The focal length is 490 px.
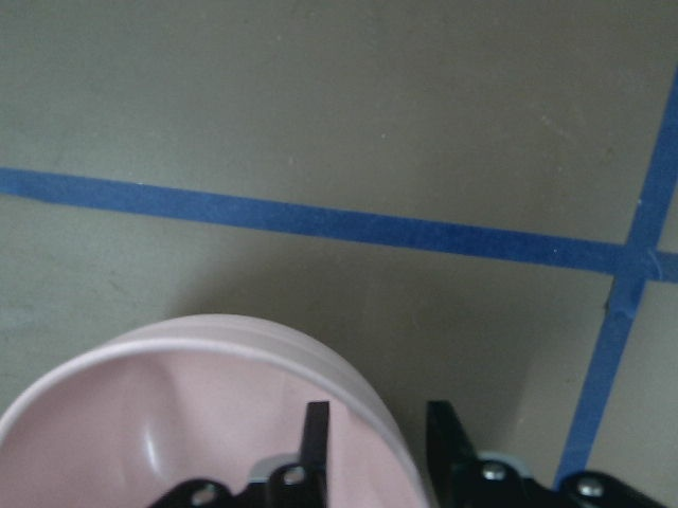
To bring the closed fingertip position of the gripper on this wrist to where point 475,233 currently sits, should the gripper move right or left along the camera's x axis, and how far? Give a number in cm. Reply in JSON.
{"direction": "right", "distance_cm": 3.1}

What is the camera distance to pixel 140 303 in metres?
0.169

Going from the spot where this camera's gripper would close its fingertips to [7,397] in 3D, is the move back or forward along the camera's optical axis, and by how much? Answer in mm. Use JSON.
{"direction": "forward", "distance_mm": 22}

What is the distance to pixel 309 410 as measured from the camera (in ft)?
0.498

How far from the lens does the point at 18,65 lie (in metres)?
0.148

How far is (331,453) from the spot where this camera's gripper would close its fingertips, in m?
0.021

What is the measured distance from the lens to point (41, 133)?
0.154m

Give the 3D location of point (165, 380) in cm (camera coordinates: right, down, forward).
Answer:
(-5.9, 4.2, 16.6)

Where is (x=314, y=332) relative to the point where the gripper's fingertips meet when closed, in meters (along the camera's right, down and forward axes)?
(-0.021, -0.031, 0.009)

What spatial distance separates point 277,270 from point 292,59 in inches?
2.58

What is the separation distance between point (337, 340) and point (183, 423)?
0.062m

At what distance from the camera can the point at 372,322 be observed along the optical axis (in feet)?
0.548

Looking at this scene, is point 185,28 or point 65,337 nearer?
point 185,28

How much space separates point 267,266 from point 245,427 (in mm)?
59

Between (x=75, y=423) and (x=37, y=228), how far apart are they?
65 millimetres

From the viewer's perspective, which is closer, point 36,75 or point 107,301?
point 36,75

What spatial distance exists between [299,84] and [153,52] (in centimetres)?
4.4

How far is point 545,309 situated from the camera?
0.163m

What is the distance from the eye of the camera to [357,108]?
14.7cm

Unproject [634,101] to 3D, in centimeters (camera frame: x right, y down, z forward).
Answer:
(8.6, -4.5, 14.3)

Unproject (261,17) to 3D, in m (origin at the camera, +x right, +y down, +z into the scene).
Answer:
(-0.023, -0.069, 0.141)

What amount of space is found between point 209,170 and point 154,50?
0.125ft

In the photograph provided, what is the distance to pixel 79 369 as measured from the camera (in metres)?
0.131

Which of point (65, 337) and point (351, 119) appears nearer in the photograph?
point (351, 119)

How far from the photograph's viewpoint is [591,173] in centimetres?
15.0
